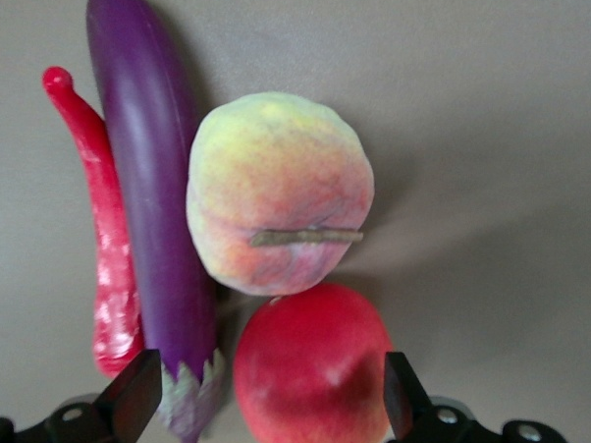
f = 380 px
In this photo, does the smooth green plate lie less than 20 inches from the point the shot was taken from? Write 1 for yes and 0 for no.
I don't see the smooth green plate anywhere in the frame.
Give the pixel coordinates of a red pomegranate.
[313, 373]
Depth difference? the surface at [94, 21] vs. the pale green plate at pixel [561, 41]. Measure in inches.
I can't tell, because I don't see any pale green plate.
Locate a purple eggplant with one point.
[152, 201]
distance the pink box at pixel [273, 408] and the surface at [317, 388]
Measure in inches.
I can't tell, because I don't see any pink box.
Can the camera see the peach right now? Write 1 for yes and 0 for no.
1
